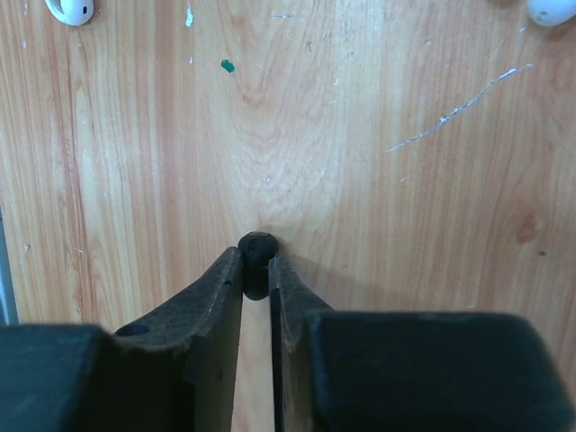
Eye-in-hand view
Operator: Determine whether pixel (47, 311) is positioned farther from the camera than pixel (306, 238). Reply YES or NO.
Robot: YES
Operator: Pixel (47, 311) to pixel (245, 239), how far? Use cm. Roughly is fine.
Robot: 16
Operator: Which sits in front relative to the camera, pixel (13, 104) or pixel (245, 239)?
Robot: pixel (245, 239)
Operator: How much is the distance from pixel (306, 238) to pixel (24, 149)? Use cm. Roughly is fine.
Robot: 16
Operator: Guess how far pixel (24, 149) is from the lens. Use cm. Roughly is fine.
Robot: 20
Operator: What is the distance between the camera and pixel (152, 239)? Use cm. Roughly is fine.
Robot: 18
Operator: Find the distance between pixel (328, 301) and the camera. Use cm. Roughly is fine.
Robot: 15
Operator: I'd like to know the distance between pixel (328, 301) and pixel (152, 239). Use cm. Roughly is fine.
Robot: 9
